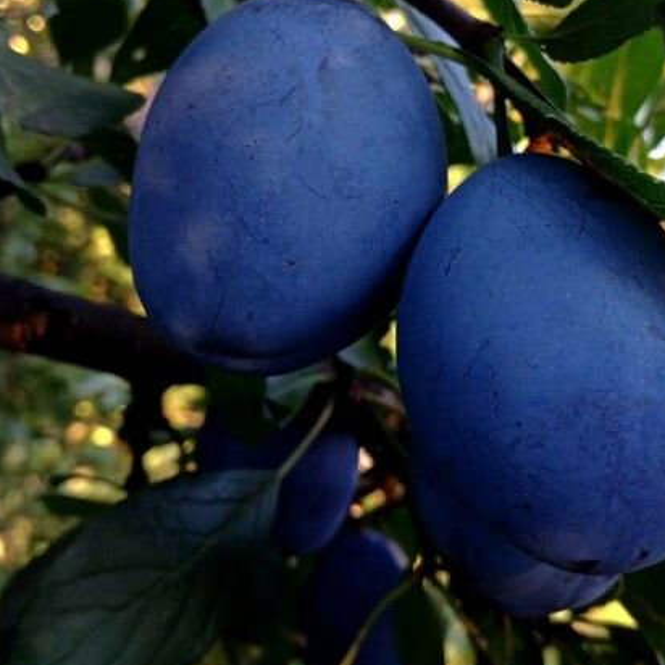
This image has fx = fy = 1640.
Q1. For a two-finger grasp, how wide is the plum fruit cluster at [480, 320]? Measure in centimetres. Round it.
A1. 6 cm

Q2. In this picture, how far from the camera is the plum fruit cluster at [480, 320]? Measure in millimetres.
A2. 183 mm

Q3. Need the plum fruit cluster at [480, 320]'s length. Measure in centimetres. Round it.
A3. 8 cm

